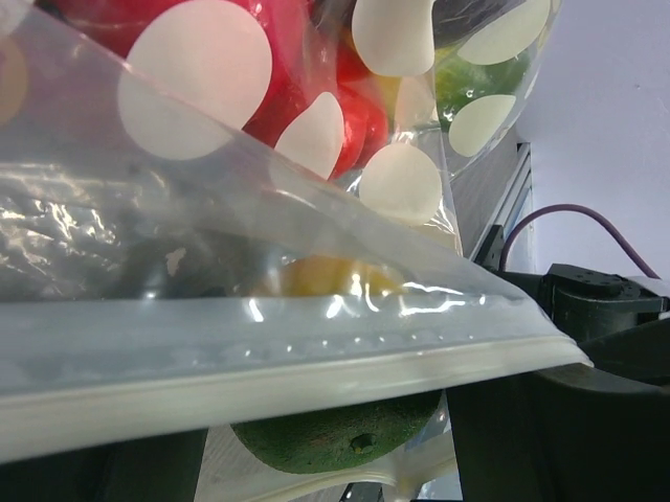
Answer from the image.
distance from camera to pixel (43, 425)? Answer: Approximately 5.4 cm.
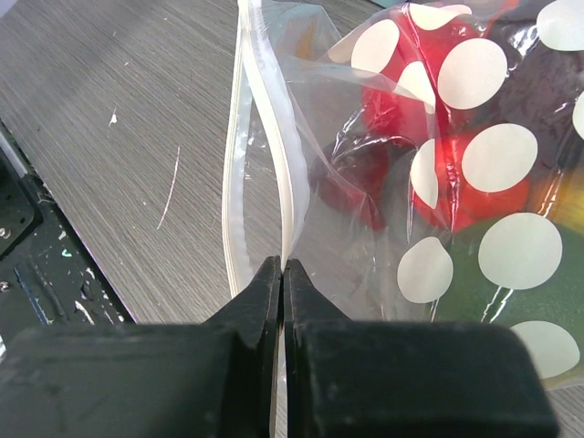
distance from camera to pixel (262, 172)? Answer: Approximately 28.5 cm.
